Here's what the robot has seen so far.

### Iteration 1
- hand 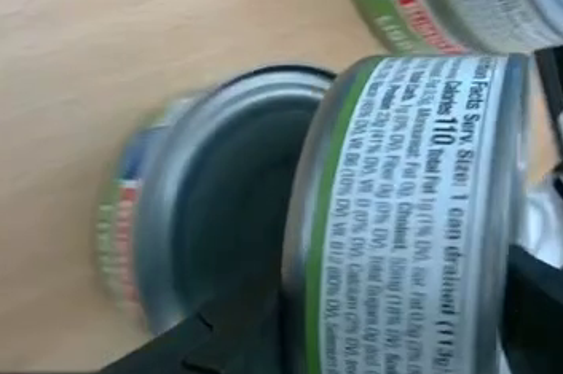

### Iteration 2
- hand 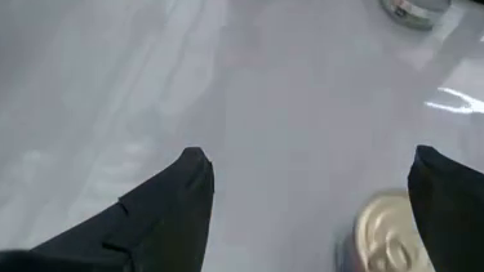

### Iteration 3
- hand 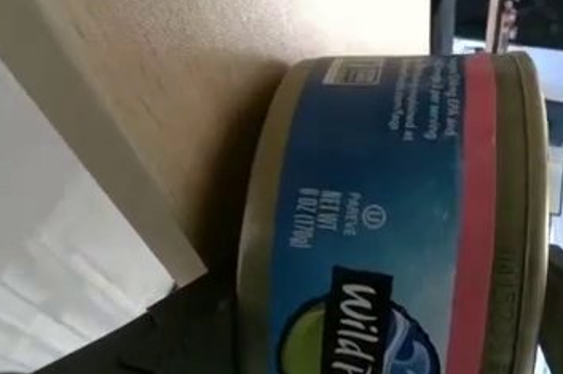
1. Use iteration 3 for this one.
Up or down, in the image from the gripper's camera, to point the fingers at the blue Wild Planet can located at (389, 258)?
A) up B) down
A
